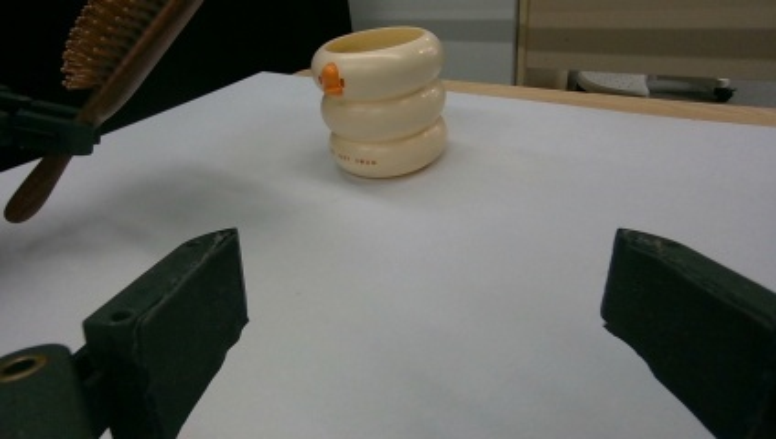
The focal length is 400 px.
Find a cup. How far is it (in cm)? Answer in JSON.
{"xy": [376, 68], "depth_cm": 27.0}
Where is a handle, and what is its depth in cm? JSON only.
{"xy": [28, 200], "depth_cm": 29.0}
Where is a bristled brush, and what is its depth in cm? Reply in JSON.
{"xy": [125, 32], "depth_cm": 24.7}
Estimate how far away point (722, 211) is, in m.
0.24
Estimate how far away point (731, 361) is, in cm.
6.5
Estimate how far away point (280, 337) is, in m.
0.21
